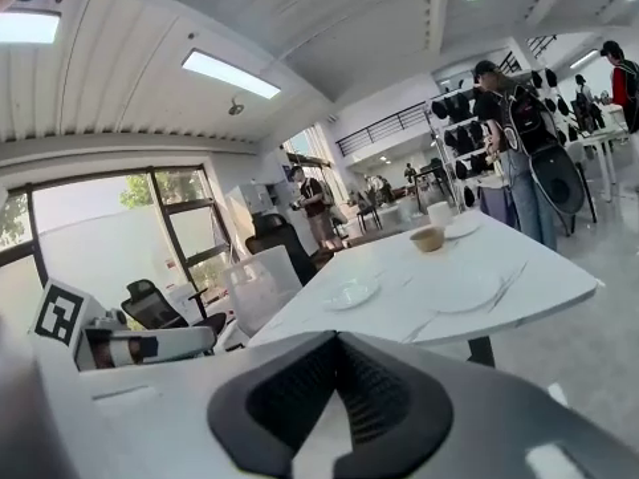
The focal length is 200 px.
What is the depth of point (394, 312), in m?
0.366
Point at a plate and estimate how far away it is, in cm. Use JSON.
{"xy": [353, 292], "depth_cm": 52.1}
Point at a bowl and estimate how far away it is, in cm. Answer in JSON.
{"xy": [427, 239], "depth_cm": 55.7}
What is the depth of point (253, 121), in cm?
311.4
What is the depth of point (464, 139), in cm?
223.7
